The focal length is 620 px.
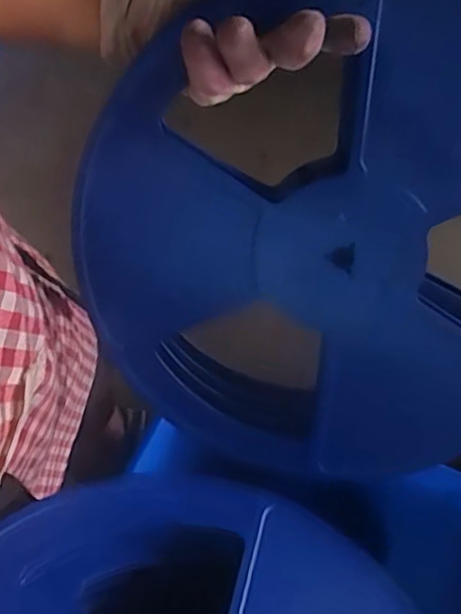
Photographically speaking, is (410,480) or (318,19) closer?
(318,19)

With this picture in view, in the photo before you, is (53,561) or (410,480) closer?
(53,561)

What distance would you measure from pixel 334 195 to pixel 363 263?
0.151 feet

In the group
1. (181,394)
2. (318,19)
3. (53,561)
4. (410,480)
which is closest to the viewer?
(318,19)

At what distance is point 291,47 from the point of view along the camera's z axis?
0.290 m

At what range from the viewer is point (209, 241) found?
1.261ft

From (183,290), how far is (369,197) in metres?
0.131

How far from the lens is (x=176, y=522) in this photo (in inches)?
14.73

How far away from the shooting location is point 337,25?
31.4 centimetres

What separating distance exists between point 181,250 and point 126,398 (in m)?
0.749

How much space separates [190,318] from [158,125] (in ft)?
0.416

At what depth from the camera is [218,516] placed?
1.239 feet

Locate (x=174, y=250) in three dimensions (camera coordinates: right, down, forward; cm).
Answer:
(-3.5, -3.7, 39.1)

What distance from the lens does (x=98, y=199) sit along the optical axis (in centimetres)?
37.9

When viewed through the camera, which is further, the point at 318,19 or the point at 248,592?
the point at 248,592

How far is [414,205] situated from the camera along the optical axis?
1.165ft

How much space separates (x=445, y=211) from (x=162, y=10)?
20.0 cm

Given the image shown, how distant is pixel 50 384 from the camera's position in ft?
1.278

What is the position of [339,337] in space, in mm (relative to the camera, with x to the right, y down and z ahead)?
(70, 18, 402)

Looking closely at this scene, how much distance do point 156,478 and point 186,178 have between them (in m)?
0.180

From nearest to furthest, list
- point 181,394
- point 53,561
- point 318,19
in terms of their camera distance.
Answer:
1. point 318,19
2. point 53,561
3. point 181,394

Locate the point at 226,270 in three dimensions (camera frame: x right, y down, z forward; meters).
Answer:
(-0.003, -0.025, 0.393)

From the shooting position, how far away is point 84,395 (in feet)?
2.423
